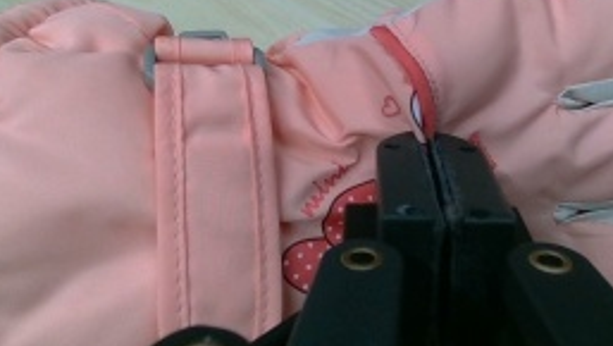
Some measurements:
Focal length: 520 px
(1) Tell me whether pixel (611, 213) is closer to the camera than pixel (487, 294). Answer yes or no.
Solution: No.
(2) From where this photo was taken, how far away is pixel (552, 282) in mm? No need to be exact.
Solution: About 63 millimeters.
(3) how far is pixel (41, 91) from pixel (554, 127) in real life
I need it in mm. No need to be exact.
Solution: Approximately 101 millimeters.
